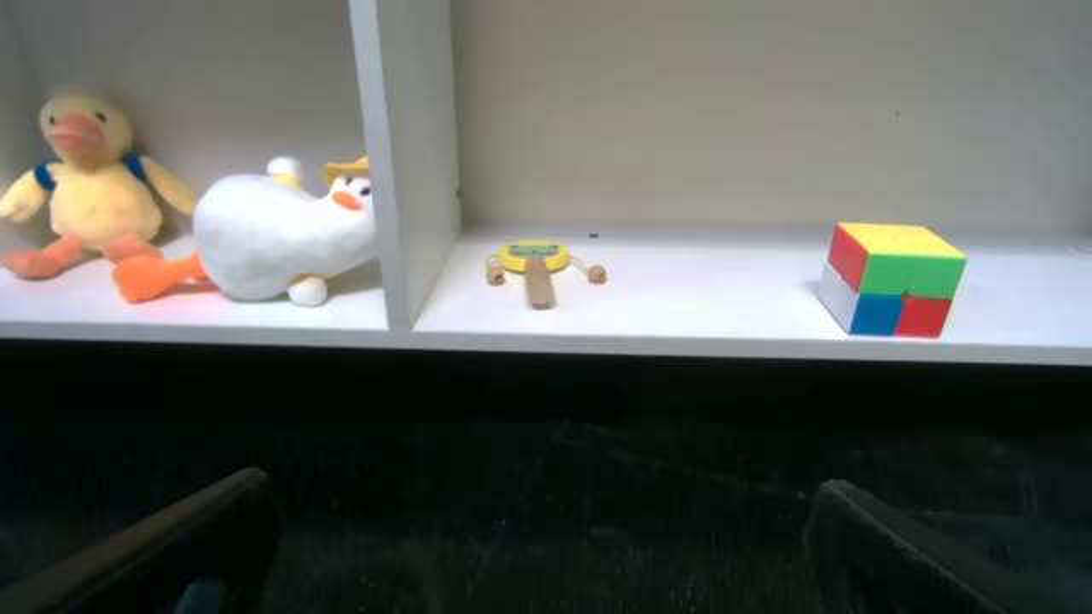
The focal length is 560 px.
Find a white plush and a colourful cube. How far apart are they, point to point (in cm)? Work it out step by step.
White plush: pixel (282, 239), depth: about 31.8 cm
Colourful cube: pixel (896, 278), depth: about 29.7 cm
Offset in the image plane: about 33.9 cm
Depth offset = 31.8 - 29.7 = 2.1 cm
Straight-line distance = sqrt(offset in the image plane^2 + depth offset^2) = sqrt(33.9^2 + 2.1^2) = 34.0 cm
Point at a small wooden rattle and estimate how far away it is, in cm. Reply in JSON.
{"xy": [540, 265], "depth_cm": 38.2}
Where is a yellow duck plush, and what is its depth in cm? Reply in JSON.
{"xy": [82, 185], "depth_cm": 37.9}
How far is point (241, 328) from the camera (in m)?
0.314
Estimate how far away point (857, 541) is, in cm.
8.3
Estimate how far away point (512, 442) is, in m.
0.370
